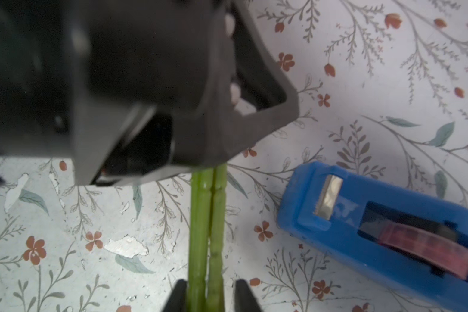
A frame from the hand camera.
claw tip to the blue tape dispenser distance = 4 in.
